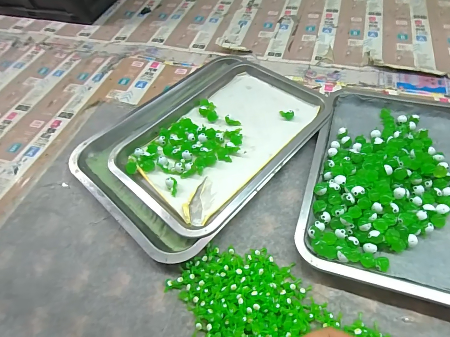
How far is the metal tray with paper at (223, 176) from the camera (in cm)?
43.3
